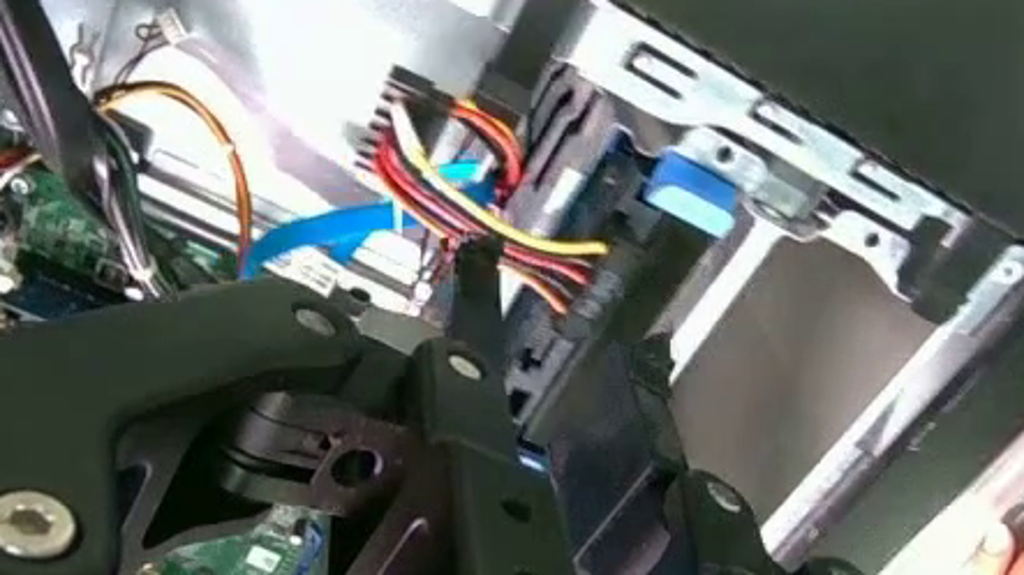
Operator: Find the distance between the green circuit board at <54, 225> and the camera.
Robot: roughly 13.1 inches
